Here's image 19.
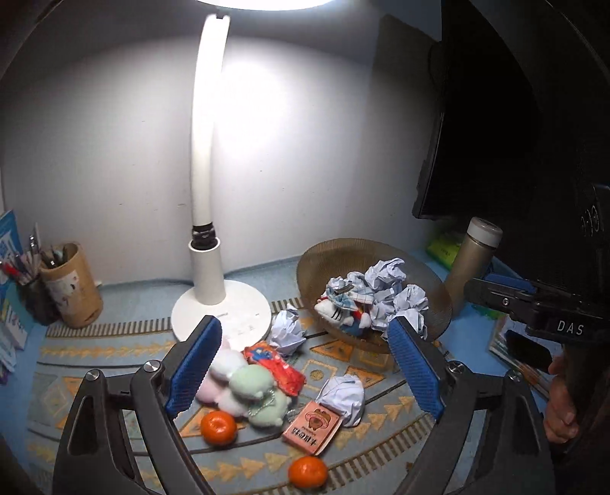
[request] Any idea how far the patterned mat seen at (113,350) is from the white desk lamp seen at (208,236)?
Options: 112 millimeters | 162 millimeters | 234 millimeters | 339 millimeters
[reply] 234 millimeters
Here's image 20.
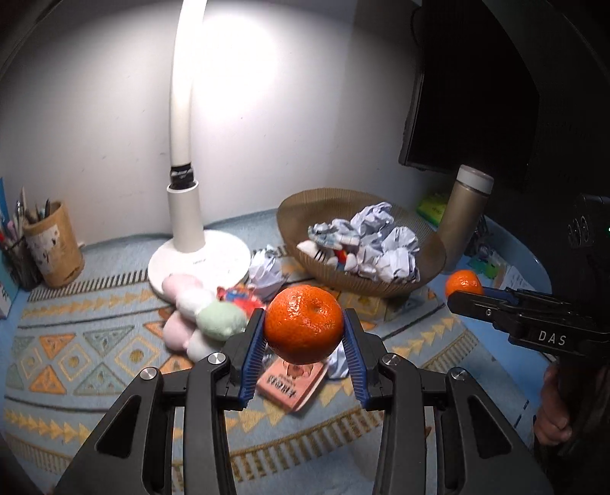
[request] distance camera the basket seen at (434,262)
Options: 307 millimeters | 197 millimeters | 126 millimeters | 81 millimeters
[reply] 307 millimeters
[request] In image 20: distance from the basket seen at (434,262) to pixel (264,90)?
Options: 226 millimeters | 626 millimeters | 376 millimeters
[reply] 376 millimeters
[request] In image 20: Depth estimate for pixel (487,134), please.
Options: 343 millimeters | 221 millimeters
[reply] 343 millimeters
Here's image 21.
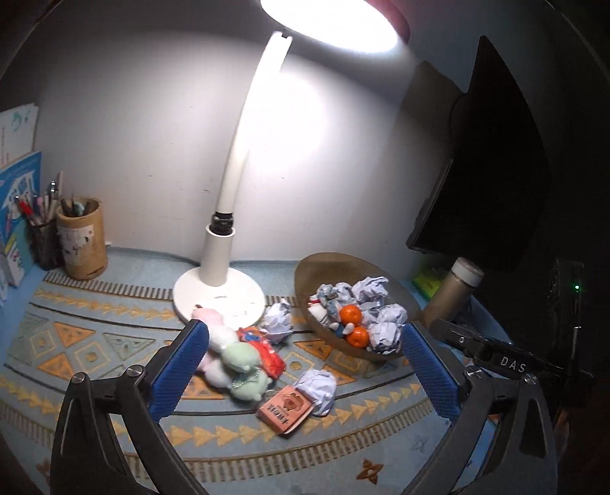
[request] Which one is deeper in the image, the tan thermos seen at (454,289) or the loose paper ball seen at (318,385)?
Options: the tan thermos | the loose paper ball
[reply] the tan thermos
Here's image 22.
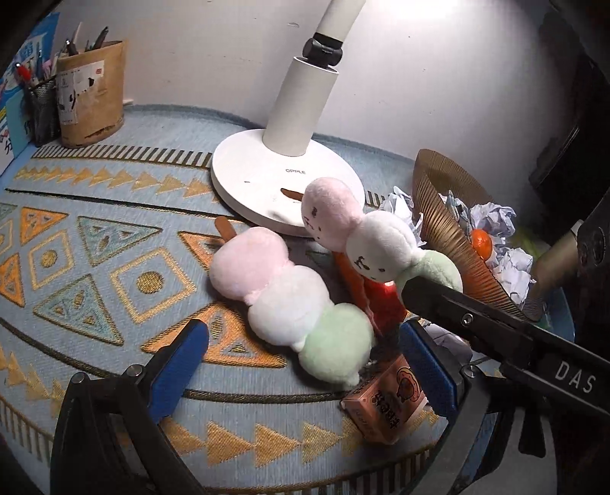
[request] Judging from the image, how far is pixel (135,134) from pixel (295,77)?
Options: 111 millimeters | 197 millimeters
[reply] 197 millimeters
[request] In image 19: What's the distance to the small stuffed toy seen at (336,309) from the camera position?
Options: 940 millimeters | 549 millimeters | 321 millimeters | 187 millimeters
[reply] 321 millimeters
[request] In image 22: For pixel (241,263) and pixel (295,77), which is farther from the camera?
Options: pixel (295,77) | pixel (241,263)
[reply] pixel (295,77)
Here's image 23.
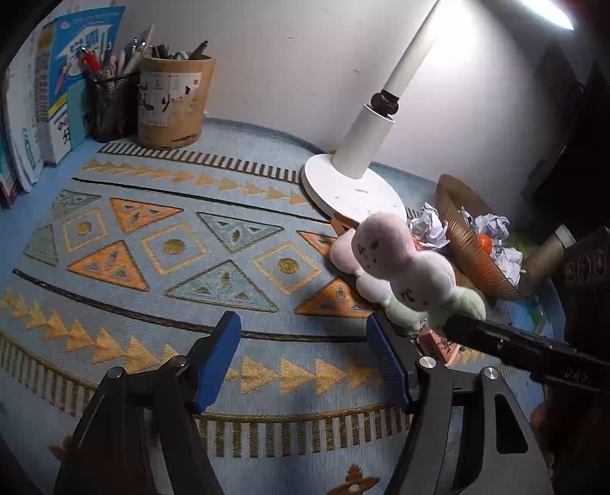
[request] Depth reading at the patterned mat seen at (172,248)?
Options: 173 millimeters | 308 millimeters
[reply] 173 millimeters
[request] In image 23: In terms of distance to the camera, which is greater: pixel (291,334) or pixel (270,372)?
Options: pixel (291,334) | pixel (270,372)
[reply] pixel (291,334)
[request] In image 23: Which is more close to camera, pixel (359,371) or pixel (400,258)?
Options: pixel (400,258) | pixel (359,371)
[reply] pixel (400,258)
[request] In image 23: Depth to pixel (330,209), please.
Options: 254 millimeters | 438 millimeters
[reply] 254 millimeters
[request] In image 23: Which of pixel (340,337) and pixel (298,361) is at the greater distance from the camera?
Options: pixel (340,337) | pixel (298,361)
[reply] pixel (340,337)
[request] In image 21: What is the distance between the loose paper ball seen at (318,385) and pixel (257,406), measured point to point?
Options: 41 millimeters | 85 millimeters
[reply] 85 millimeters
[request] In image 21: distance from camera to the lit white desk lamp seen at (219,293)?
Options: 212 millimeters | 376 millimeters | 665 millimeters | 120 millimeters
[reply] 376 millimeters
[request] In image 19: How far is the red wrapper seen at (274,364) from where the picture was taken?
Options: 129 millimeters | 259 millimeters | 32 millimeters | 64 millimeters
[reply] 259 millimeters
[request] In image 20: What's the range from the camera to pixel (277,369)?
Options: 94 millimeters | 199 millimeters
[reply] 199 millimeters
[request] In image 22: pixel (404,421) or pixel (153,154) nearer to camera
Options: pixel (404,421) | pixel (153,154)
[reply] pixel (404,421)
